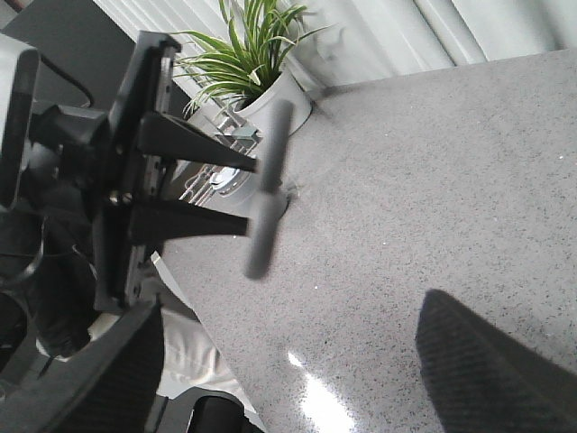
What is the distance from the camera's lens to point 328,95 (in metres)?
1.187

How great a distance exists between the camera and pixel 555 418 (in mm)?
61

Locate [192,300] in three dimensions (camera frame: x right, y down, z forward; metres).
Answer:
(-0.200, 0.188, 0.889)

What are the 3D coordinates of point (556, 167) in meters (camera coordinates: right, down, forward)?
(0.290, -0.043, 0.488)

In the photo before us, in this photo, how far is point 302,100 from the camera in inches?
44.95

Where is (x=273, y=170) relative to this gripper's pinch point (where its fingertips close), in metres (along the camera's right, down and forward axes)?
(-0.010, -0.050, 0.105)

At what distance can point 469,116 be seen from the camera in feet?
2.185

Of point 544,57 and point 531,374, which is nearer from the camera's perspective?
point 531,374

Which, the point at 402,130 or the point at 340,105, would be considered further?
the point at 340,105

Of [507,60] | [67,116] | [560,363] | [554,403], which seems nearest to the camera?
[554,403]

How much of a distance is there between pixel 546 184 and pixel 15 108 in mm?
490

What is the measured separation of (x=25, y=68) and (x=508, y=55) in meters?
0.731

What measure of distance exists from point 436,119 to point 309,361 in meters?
0.435

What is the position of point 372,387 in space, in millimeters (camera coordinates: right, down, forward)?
(83, 184, 454)

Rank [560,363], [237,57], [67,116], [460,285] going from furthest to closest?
1. [237,57]
2. [460,285]
3. [560,363]
4. [67,116]

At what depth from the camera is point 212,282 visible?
2.898 ft

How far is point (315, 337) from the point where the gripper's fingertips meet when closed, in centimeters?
46.7

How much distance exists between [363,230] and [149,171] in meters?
0.444

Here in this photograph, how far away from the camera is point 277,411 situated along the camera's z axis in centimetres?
52.3

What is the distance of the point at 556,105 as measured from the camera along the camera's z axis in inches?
21.84

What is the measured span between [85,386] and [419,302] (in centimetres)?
45.3

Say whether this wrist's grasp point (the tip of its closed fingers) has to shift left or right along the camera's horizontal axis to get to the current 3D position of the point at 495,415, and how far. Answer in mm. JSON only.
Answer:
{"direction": "right", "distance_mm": 35}

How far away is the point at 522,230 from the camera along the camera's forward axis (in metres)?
0.461

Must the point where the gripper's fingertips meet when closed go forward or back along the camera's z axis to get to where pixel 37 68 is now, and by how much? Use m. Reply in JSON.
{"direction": "forward", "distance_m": 0.078}

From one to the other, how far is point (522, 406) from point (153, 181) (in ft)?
0.737

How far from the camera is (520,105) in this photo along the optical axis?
1.973ft

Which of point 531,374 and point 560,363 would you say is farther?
point 560,363
